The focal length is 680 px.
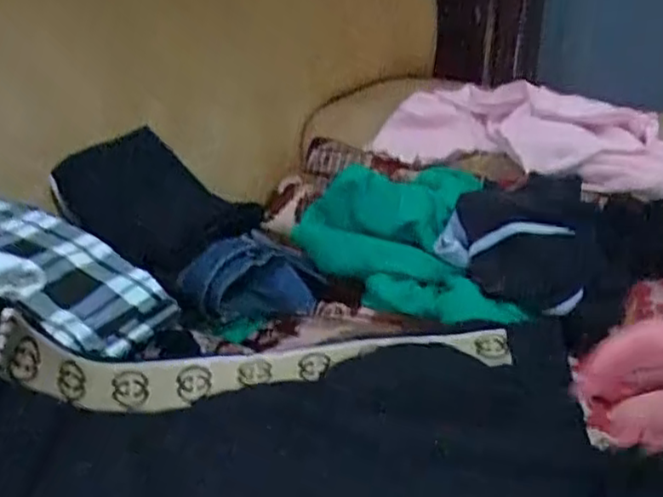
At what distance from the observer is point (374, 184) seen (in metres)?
0.724

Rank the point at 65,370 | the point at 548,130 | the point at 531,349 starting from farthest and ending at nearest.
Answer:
the point at 548,130
the point at 531,349
the point at 65,370

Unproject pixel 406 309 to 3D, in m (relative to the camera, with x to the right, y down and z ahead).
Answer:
(0.072, 0.059, 0.648)

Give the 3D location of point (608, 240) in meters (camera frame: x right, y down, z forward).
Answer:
(0.292, -0.009, 0.698)

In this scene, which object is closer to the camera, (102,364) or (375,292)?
(102,364)

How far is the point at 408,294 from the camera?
2.161 feet

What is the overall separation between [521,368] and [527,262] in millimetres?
160

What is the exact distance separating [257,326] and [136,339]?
14.5 cm

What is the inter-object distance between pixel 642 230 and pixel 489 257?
18.5cm

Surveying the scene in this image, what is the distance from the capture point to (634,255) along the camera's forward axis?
68.5cm

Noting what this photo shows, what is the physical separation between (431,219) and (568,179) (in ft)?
0.717

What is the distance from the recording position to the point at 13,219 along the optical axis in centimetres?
67.7

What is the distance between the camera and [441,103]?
1.033 meters

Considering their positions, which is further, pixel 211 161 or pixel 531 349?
pixel 211 161

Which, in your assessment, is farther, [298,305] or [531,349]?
[298,305]

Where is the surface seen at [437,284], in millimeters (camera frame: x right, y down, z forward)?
(106, 36, 668)

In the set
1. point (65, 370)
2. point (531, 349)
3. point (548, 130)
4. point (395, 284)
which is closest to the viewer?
point (65, 370)

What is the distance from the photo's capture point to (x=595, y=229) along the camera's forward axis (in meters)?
0.685

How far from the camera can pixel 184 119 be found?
3.401 ft

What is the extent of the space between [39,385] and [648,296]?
1.779ft

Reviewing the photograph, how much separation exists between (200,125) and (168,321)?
47.5cm

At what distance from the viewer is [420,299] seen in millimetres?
646

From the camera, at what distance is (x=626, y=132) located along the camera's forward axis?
2.756 ft
